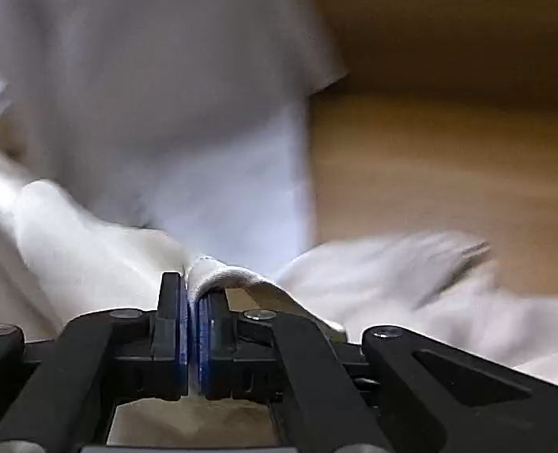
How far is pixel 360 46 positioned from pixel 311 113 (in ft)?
0.258

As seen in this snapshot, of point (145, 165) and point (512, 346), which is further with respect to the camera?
point (145, 165)

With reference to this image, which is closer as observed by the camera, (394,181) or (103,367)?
(103,367)

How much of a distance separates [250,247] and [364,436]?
35.8cm

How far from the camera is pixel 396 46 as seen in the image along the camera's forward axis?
0.419 m

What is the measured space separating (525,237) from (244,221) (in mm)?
200

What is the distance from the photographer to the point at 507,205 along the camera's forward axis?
37.4 cm

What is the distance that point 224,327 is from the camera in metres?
0.106

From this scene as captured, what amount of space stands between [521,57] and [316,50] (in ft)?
0.523

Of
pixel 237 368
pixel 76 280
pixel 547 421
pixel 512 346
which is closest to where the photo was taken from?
pixel 547 421

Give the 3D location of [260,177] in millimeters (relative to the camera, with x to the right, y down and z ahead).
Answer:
(-14, -38, 455)

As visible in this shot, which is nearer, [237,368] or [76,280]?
[237,368]

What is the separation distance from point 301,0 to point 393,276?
0.694 feet

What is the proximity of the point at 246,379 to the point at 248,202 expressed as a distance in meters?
0.351

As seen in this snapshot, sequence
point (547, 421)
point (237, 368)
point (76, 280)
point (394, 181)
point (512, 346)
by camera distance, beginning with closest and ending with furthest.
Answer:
point (547, 421)
point (237, 368)
point (76, 280)
point (512, 346)
point (394, 181)

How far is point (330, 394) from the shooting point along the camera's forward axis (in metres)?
0.075

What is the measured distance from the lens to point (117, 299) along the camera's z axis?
0.153 m

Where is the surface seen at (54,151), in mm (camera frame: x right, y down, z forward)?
(-181, -59, 453)

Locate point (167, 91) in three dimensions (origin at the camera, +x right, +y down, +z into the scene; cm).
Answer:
(-8.5, -10.3, 44.3)

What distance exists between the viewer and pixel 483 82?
40.9cm

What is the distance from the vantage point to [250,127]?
0.475 m

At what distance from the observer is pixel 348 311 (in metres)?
0.361

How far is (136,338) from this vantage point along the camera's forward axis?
0.323 feet
